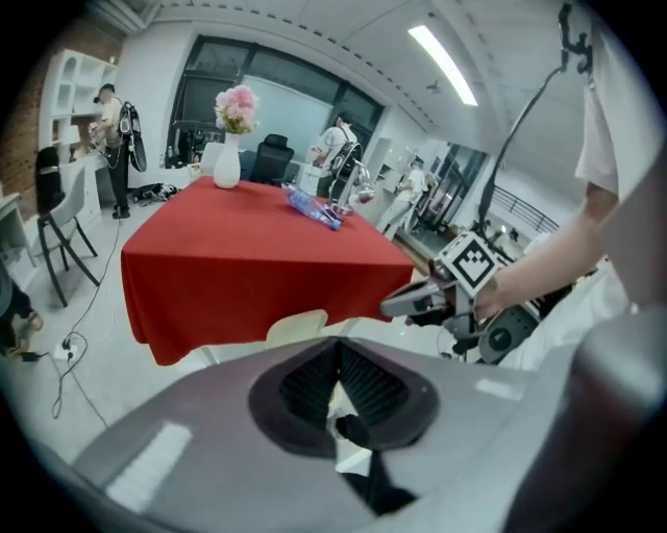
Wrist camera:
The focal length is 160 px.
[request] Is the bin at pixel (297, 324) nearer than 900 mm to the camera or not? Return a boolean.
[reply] True
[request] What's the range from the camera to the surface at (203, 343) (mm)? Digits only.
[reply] 336
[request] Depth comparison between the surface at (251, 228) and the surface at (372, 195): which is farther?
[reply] surface at (372, 195)
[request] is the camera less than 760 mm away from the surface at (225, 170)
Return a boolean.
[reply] True
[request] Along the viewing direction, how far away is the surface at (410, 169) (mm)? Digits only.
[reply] 2884
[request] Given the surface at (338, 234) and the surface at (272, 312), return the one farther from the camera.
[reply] surface at (338, 234)
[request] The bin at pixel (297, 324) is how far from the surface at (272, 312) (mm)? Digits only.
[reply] 93
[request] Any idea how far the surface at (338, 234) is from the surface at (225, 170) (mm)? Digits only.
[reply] 480
